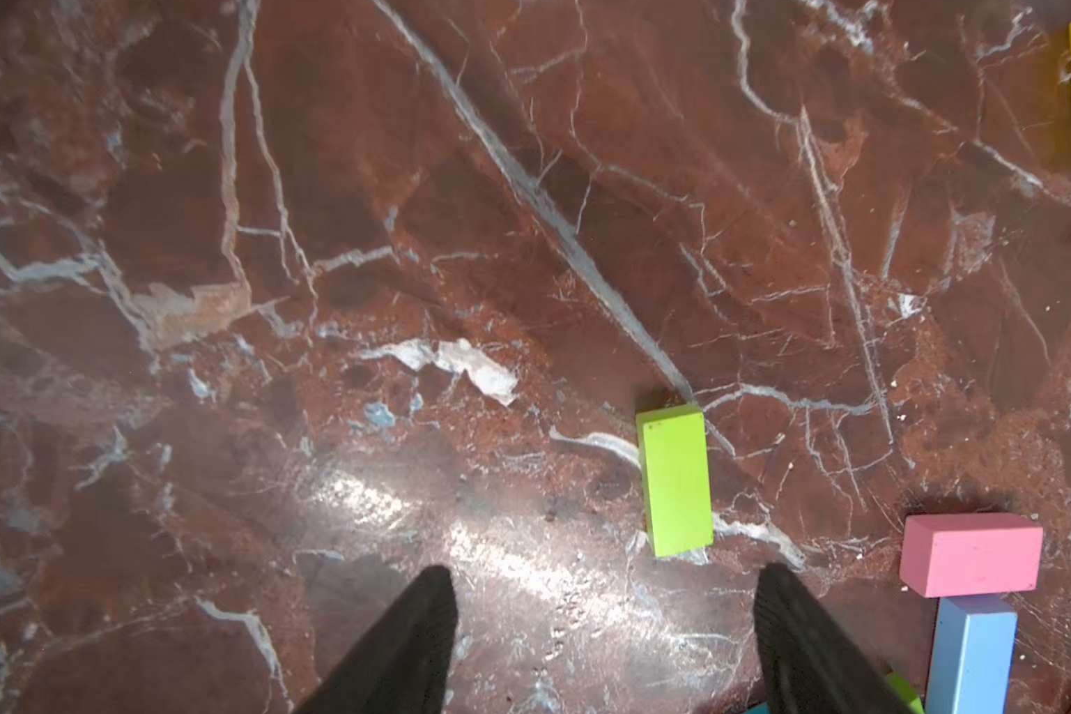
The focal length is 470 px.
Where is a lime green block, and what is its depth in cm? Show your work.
Pixel: (671, 431)
Opposite edges: (669, 408), (683, 551)
Span in pixels = √((683 − 669)² + (551 − 408)²) = 144 px
True span ≈ 5.3 cm
Depth = focal length × true span / span in pixels = 470 × 5.3 / 144 = 17.3 cm
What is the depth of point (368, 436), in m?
0.17
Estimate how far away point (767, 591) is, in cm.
8.8
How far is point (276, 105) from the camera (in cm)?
15.2
